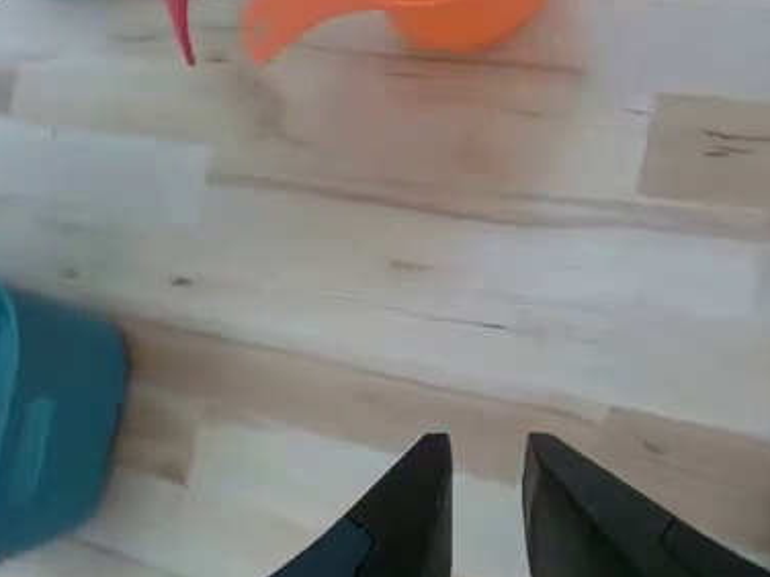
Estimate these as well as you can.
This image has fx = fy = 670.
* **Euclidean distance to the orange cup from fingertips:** 9.2 inches
